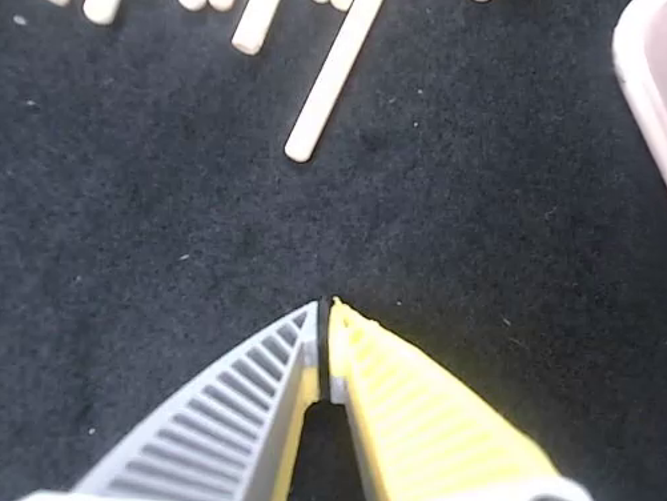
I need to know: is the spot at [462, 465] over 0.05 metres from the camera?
Yes
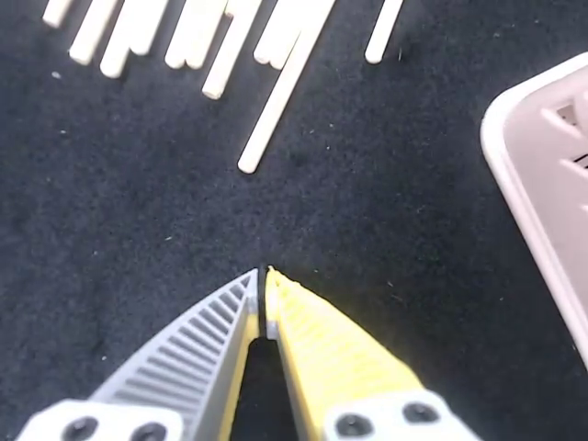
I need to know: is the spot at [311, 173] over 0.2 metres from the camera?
No
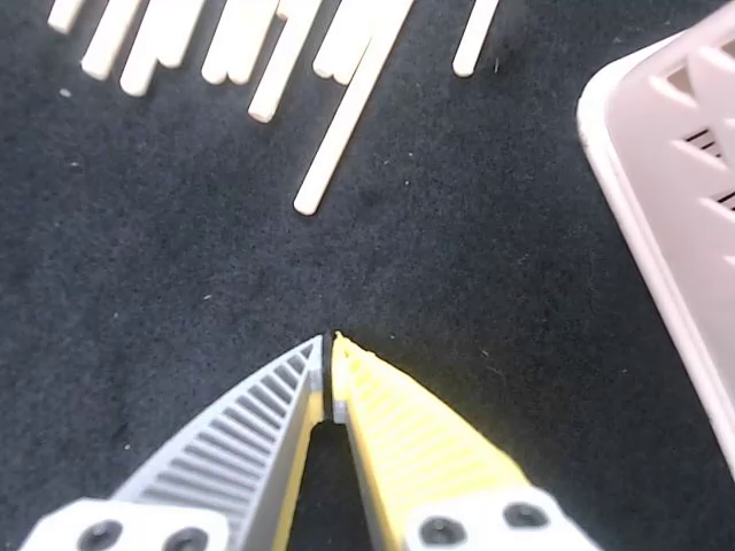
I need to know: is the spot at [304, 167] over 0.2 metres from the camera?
No
